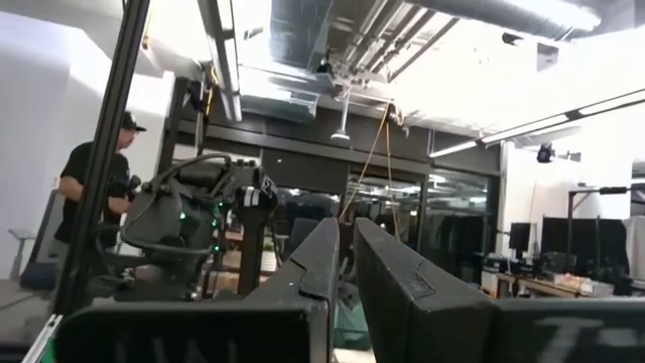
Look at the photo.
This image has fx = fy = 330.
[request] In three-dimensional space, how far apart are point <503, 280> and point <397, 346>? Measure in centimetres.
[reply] 476.3 cm
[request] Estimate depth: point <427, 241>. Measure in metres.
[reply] 4.934 m
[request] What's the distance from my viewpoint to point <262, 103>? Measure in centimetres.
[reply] 444.3 cm
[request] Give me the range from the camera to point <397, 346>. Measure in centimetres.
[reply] 6.8 cm
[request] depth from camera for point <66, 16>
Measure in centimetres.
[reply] 322.0 cm
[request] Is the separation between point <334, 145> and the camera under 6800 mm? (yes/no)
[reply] yes
